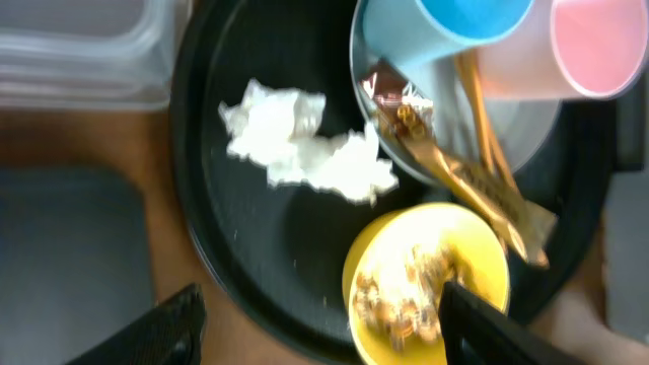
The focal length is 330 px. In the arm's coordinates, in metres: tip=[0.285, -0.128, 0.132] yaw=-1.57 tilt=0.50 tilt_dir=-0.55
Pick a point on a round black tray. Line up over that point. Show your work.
Round black tray: pixel (274, 234)
Going straight down, the gripper lands at: (268, 223)
Offset right in the image ≈ 0.003 m
Offset up in the image ≈ -0.008 m
Image right, in the arm's axes = (cos(yaw), sin(yaw)) = (cos(-1.57), sin(-1.57)) = (0.001, -1.000)
Image up, in the arm's axes = (-sin(yaw), cos(yaw)) = (1.000, 0.001)
Move = offset right · image right + offset up · image up = 0.003 · (0.001, -1.000) + (-0.008) · (1.000, 0.001) = (-0.008, -0.003) m
Target = tip + move = (0.285, -0.128) + (-0.008, -0.003) = (0.277, -0.131) m
Length of the move = √((-0.008)² + (-0.003)²) = 0.009 m
Lined up to begin with (within 0.02 m)? 0.009 < 0.02, so yes
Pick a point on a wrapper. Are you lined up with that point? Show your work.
Wrapper: pixel (521, 222)
Going straight down, the gripper lands at: (268, 223)
Offset right in the image ≈ 0.162 m
Offset up in the image ≈ 0.005 m
Image right, in the arm's axes = (cos(yaw), sin(yaw)) = (cos(-1.57), sin(-1.57)) = (0.001, -1.000)
Image up, in the arm's axes = (-sin(yaw), cos(yaw)) = (1.000, 0.001)
Move = offset right · image right + offset up · image up = 0.162 · (0.001, -1.000) + 0.005 · (1.000, 0.001) = (0.005, -0.162) m
Target = tip + move = (0.285, -0.128) + (0.005, -0.162) = (0.290, -0.290) m
Length of the move = √(0.005² + (-0.162)²) = 0.162 m
Lined up (within 0.02 m)? 0.162 ≥ 0.02, so no
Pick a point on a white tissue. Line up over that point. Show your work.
White tissue: pixel (274, 122)
Going straight down, the gripper lands at: (268, 223)
Offset right in the image ≈ -0.002 m
Offset up in the image ≈ 0.065 m
Image right, in the arm's axes = (cos(yaw), sin(yaw)) = (cos(-1.57), sin(-1.57)) = (0.001, -1.000)
Image up, in the arm's axes = (-sin(yaw), cos(yaw)) = (1.000, 0.001)
Move = offset right · image right + offset up · image up = -0.002 · (0.001, -1.000) + 0.065 · (1.000, 0.001) = (0.065, 0.002) m
Target = tip + move = (0.285, -0.128) + (0.065, 0.002) = (0.350, -0.126) m
Length of the move = √(0.065² + 0.002²) = 0.065 m
Lined up to begin with (within 0.02 m)? 0.065 ≥ 0.02, so no
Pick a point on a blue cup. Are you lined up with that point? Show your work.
Blue cup: pixel (420, 30)
Going straight down, the gripper lands at: (268, 223)
Offset right in the image ≈ 0.071 m
Offset up in the image ≈ 0.113 m
Image right, in the arm's axes = (cos(yaw), sin(yaw)) = (cos(-1.57), sin(-1.57)) = (0.001, -1.000)
Image up, in the arm's axes = (-sin(yaw), cos(yaw)) = (1.000, 0.001)
Move = offset right · image right + offset up · image up = 0.071 · (0.001, -1.000) + 0.113 · (1.000, 0.001) = (0.113, -0.071) m
Target = tip + move = (0.285, -0.128) + (0.113, -0.071) = (0.398, -0.199) m
Length of the move = √(0.113² + (-0.071)²) = 0.133 m
Lined up (within 0.02 m)? 0.133 ≥ 0.02, so no
